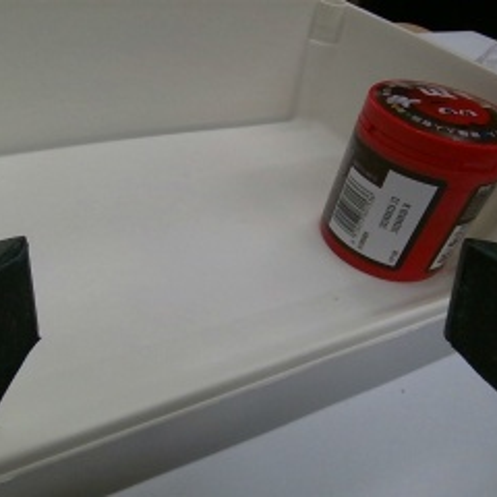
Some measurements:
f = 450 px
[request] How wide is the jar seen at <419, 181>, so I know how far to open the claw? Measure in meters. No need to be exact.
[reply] I'd put it at 0.06 m.
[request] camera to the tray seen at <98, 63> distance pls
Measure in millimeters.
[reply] Roughly 256 mm.
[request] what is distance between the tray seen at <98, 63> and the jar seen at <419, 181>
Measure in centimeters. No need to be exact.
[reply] They're about 18 cm apart.
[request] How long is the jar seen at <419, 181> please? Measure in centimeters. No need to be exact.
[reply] 9 cm.
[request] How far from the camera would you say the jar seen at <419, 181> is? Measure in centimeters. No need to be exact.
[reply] That's 18 cm.
